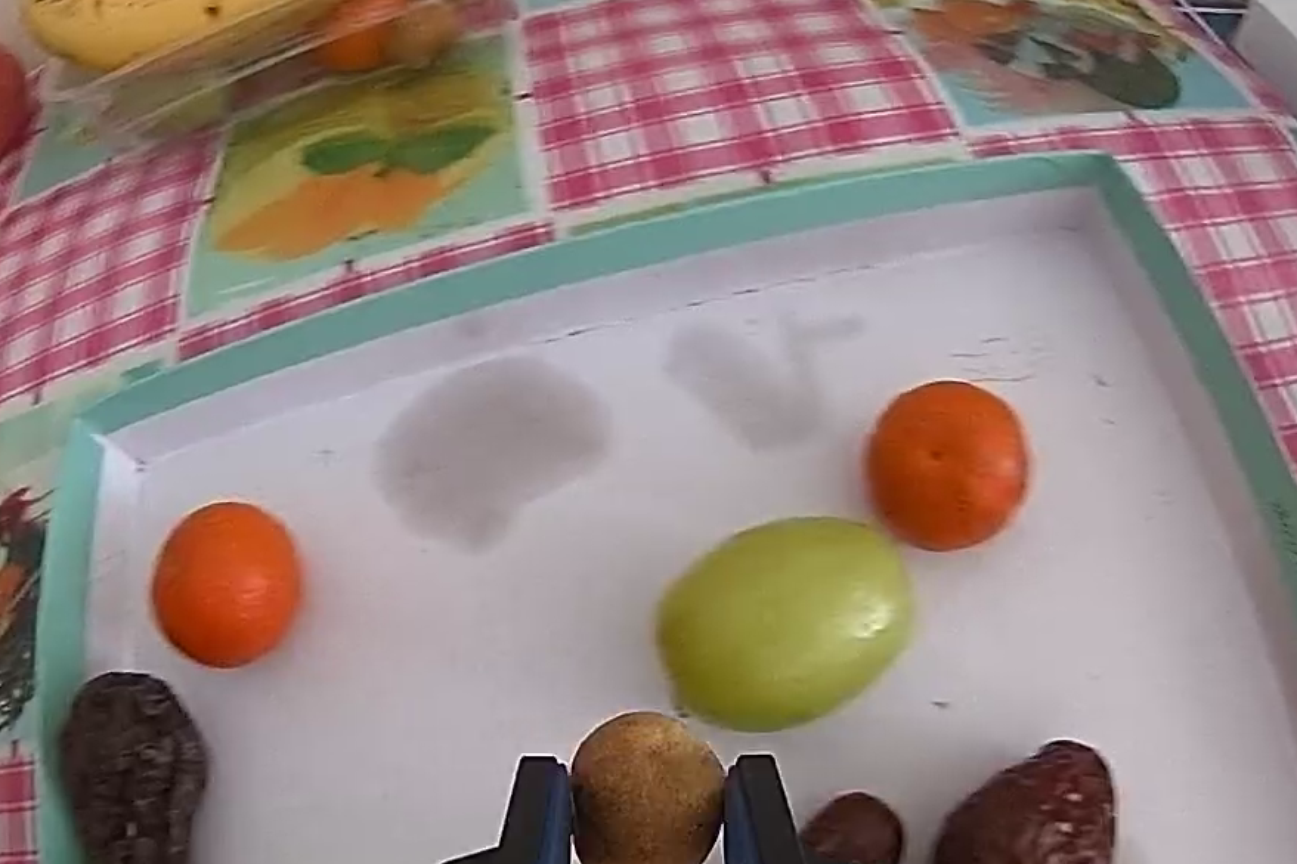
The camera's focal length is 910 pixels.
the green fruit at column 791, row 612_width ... 1.9 inches
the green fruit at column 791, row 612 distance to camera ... 6.3 inches
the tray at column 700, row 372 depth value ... 8.7 inches
